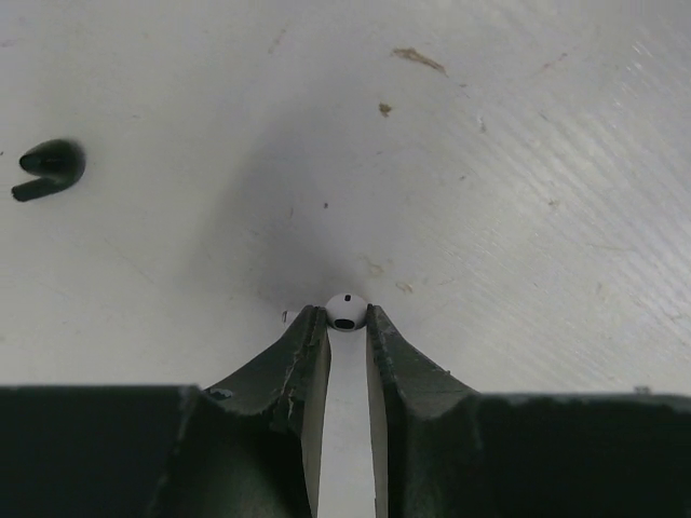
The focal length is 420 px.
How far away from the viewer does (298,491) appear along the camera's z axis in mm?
70

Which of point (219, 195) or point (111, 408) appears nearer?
point (111, 408)

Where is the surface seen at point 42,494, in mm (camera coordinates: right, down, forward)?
(-21, 16, 29)

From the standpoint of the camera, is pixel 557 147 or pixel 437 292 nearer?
pixel 557 147

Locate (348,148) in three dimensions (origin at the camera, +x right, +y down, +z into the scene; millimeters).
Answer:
(1, -36, 131)

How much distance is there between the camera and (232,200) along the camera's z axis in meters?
0.142

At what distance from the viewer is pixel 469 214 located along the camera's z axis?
0.447 feet

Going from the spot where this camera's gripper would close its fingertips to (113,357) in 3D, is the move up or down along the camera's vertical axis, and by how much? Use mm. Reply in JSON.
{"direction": "down", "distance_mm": 22}

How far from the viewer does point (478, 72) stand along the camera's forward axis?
11.9cm

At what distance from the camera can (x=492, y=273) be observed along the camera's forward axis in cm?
14.4

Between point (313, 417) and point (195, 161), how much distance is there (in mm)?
91

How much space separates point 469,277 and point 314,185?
6.1cm

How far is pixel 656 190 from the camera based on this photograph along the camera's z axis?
0.417ft

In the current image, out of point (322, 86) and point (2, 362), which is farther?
point (2, 362)

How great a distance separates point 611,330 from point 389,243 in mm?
86

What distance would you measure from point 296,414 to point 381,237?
8.5 cm

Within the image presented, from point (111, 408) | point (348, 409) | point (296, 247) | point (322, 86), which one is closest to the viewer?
point (111, 408)

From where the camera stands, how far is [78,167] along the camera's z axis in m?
0.139

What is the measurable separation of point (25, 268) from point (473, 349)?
0.175 meters

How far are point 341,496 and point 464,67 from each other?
19.0cm

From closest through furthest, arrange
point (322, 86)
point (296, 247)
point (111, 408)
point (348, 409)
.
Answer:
point (111, 408) < point (322, 86) < point (296, 247) < point (348, 409)

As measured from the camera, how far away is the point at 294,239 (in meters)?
0.146

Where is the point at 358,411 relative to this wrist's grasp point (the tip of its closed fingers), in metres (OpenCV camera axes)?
(0.005, 0.044, 0.028)

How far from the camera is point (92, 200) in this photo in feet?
0.482

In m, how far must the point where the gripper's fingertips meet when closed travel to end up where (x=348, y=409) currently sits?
0.051

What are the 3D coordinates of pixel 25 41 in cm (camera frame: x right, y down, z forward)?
(-9.7, -6.7, 12.7)

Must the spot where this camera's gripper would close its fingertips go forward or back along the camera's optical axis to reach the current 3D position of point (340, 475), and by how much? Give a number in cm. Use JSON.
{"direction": "forward", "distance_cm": 4.5}
